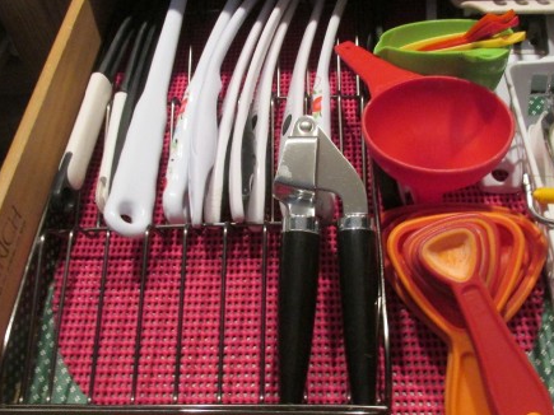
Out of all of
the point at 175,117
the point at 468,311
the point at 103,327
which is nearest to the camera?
the point at 468,311

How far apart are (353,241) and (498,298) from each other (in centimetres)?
13

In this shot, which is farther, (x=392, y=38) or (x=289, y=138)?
(x=392, y=38)

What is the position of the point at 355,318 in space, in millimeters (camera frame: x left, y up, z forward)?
(-58, -81, 415)

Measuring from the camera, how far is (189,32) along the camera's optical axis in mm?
673

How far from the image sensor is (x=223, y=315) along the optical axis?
477 millimetres

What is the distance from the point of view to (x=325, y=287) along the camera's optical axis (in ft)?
1.64

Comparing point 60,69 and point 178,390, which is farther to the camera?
point 60,69

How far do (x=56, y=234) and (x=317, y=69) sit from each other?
0.98 ft

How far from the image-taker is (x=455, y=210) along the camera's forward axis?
491 mm

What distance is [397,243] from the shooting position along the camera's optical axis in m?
0.47

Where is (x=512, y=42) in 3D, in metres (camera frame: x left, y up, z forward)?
(-0.22, 0.15, 0.52)

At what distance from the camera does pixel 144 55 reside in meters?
0.61

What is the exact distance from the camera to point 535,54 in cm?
59

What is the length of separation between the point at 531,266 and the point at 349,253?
0.53ft

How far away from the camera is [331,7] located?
2.20 ft

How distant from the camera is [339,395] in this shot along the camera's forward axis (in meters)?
0.45

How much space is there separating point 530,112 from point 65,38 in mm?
464

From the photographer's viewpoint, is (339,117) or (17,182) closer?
(17,182)

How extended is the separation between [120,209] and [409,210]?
25 centimetres

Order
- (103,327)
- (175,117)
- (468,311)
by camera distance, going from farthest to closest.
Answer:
(175,117), (103,327), (468,311)

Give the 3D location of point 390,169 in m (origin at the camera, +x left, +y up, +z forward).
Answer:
(-0.09, 0.03, 0.46)

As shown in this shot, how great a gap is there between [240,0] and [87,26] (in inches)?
6.6
